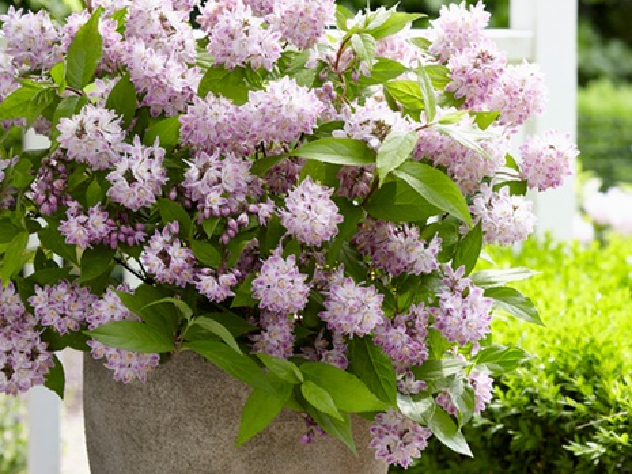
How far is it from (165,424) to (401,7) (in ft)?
23.5

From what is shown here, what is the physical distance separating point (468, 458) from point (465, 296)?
777mm

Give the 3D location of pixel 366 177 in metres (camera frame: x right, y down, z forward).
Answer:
(0.06, -0.07, 1.70)

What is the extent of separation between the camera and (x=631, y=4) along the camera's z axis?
34.3ft

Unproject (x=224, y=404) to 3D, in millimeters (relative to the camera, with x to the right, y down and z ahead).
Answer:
(-116, 213, 1766)

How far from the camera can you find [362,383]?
1.64m

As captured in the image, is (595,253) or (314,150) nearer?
(314,150)

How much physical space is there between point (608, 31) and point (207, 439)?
9.26m

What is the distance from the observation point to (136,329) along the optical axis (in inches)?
65.0

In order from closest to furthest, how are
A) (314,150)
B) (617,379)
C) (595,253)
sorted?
(314,150), (617,379), (595,253)

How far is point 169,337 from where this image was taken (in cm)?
167

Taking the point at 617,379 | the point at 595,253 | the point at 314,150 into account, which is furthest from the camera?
the point at 595,253

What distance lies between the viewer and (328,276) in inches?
67.1

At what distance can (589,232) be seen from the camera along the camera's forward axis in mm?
5023

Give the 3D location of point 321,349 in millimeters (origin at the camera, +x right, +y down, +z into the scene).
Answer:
(7, 141, 1720)

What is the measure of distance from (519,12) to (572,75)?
0.20 meters

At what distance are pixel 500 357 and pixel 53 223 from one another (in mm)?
602

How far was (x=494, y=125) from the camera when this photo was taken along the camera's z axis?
1.75m

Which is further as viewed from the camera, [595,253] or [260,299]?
[595,253]

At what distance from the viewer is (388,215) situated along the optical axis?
1.67 metres

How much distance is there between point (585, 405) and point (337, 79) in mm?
791

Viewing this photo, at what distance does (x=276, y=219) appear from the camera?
1681mm

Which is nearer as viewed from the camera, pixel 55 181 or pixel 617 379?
pixel 55 181
